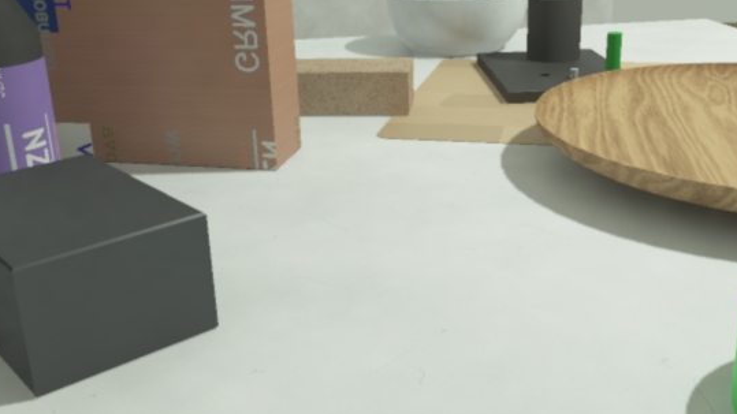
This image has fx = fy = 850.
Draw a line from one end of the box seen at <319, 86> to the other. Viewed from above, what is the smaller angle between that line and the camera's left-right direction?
approx. 7°
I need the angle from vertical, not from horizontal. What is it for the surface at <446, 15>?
approx. 6°
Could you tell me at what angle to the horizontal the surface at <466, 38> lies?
approx. 60°
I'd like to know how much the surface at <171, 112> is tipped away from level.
approx. 90°
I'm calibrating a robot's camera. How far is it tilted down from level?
approx. 21°
